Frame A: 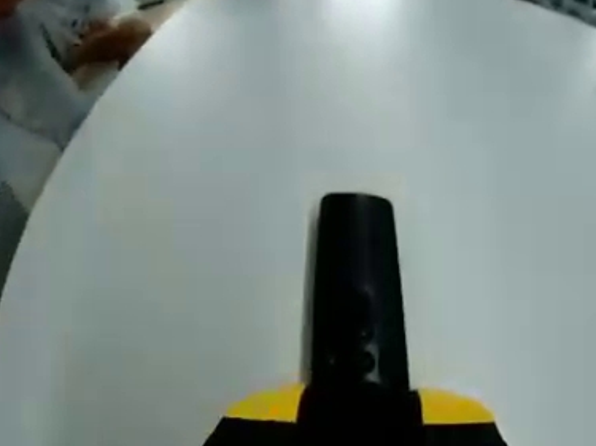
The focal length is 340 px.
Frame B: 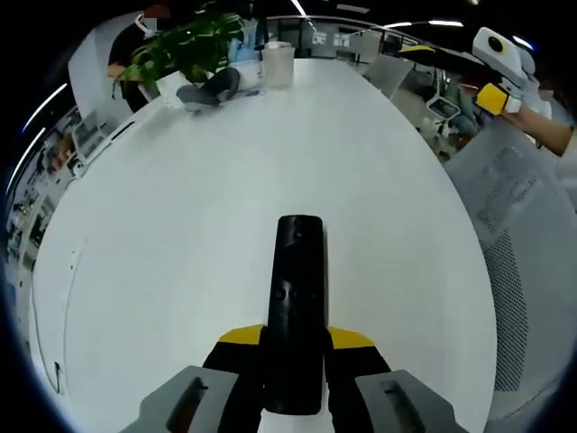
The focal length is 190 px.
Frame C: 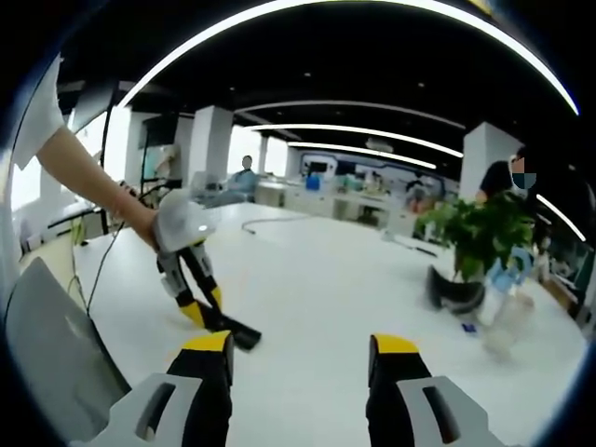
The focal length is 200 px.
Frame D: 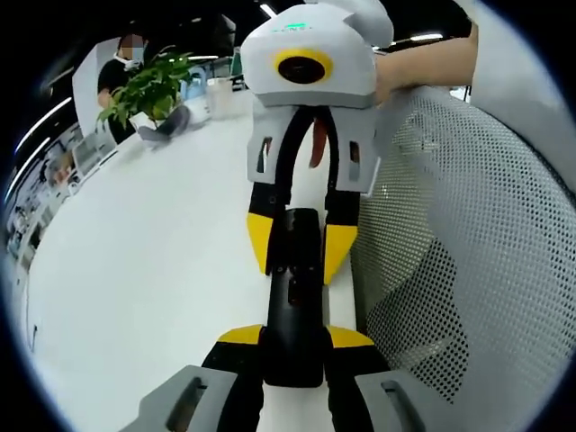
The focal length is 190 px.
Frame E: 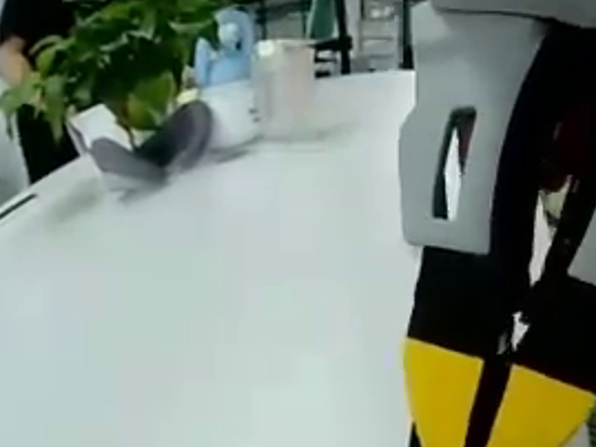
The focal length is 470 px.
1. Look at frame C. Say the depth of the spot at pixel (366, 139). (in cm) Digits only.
450.6
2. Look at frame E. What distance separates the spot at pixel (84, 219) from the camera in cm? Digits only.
56.4
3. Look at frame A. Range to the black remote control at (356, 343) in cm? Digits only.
10.8
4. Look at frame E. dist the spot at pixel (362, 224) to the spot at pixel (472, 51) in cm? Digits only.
24.7
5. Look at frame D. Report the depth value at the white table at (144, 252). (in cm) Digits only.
16.6
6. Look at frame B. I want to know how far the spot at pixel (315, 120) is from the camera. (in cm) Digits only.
28.1
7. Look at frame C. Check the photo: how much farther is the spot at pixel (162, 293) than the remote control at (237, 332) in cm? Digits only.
5.6
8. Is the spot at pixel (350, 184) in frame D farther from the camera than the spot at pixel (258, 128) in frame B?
no
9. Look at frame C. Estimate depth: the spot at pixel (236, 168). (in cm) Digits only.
450.6
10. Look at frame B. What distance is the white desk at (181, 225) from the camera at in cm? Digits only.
16.9
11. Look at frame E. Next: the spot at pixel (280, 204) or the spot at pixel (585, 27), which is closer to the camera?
spot at pixel (585, 27)
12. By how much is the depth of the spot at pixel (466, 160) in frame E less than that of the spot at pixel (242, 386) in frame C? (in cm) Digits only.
8.8
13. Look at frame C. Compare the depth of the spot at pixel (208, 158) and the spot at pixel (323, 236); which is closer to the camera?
spot at pixel (323, 236)
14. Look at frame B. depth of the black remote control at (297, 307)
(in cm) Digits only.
10.8
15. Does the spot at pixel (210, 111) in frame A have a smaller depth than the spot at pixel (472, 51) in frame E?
no
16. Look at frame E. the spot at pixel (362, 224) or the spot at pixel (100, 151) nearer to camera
spot at pixel (362, 224)
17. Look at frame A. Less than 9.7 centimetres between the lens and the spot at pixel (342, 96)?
no
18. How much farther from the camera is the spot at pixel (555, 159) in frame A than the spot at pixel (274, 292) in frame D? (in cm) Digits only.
6.6
